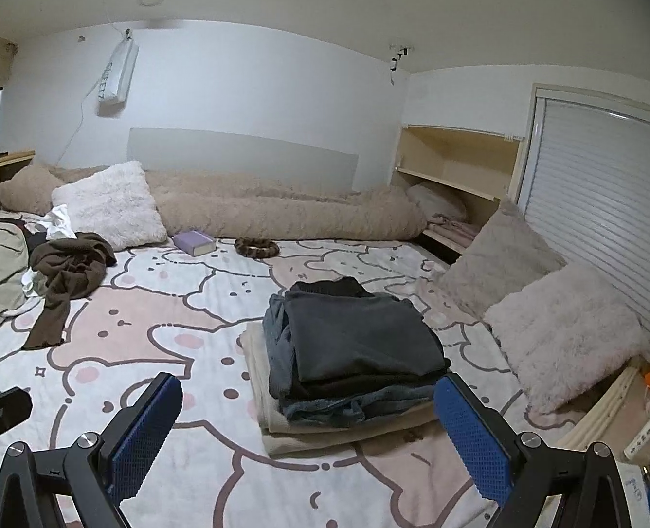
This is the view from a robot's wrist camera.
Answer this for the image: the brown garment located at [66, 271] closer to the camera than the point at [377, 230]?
Yes.
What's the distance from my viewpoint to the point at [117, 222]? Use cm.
79.3cm.
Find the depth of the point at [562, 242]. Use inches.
29.8in.
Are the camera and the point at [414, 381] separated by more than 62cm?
No.
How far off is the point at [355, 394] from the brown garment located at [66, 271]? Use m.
0.703m.
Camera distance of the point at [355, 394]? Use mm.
358mm.
